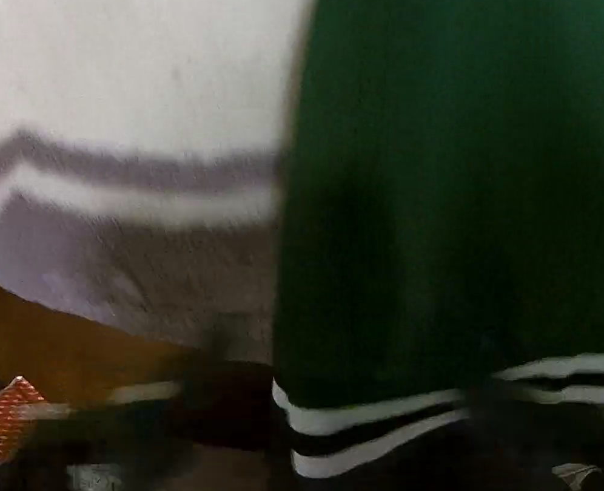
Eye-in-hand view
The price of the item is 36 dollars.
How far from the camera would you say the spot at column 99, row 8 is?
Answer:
132 millimeters
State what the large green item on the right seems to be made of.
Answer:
It seems to be made of fabric.
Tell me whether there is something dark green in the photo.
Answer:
Yes, there is.
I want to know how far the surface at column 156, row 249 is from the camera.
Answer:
155 millimeters
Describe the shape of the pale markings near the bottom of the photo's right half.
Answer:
They are long, narrow bands that curve slightly.
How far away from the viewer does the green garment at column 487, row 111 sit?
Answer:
126 millimeters
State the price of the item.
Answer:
The item's price is 36 dollars.
